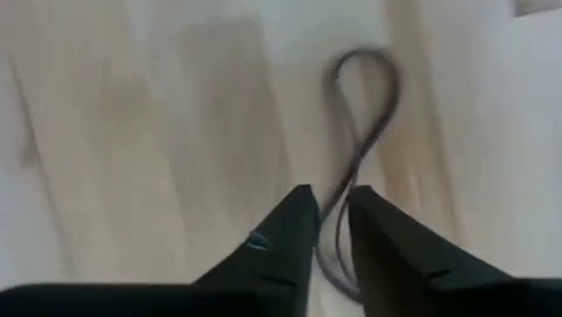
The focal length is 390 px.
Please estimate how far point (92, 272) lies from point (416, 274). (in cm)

13.6cm

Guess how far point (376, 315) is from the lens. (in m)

0.083m

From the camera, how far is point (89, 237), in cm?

15.3cm

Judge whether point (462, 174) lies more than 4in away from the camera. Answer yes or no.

yes

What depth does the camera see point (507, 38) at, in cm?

13.2cm

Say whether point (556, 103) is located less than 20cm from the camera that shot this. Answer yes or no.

yes

